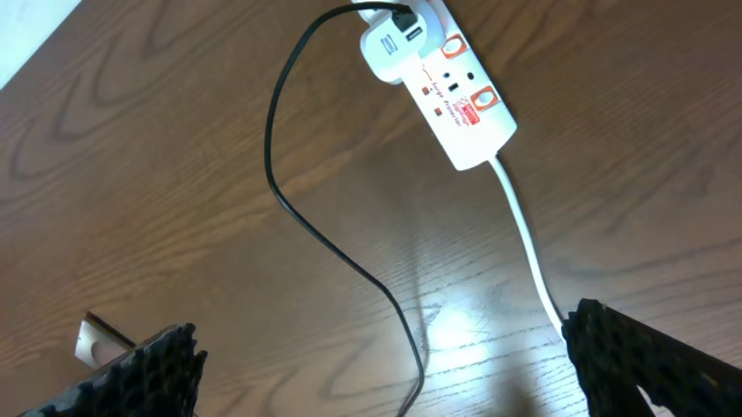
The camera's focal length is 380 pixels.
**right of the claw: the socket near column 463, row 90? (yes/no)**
yes

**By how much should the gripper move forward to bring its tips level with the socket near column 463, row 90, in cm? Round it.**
28

